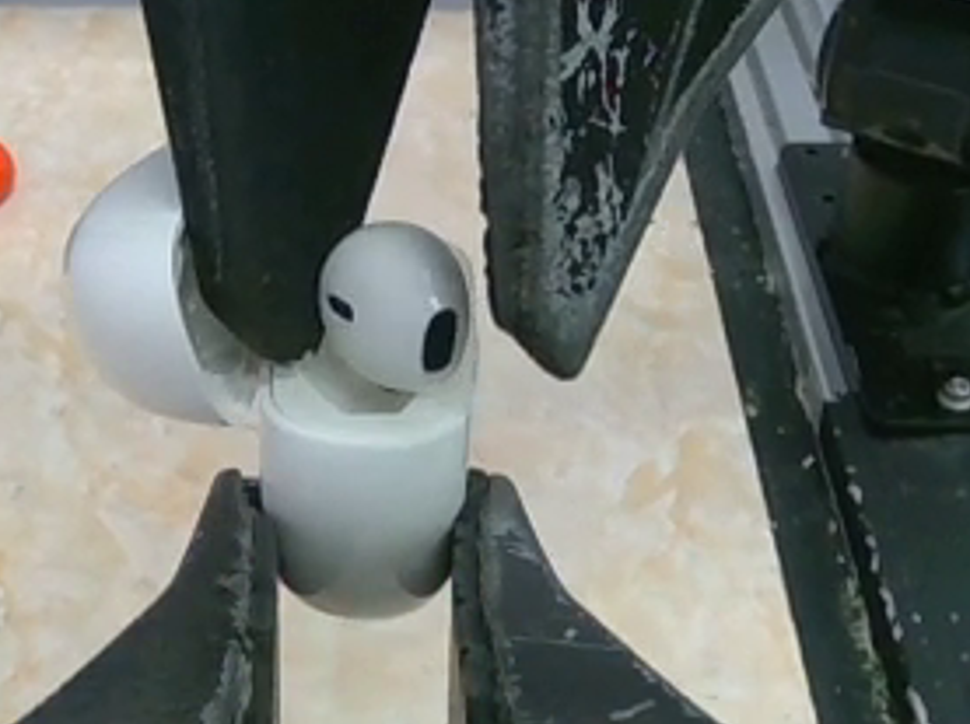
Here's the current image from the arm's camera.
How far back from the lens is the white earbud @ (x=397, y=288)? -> approximately 5 in
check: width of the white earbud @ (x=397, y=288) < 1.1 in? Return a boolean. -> true
